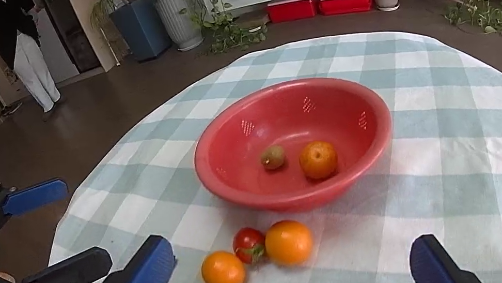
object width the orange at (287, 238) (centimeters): 4
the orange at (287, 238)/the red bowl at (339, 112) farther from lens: red bowl
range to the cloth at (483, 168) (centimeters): 27
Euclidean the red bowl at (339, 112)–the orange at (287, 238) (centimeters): 17
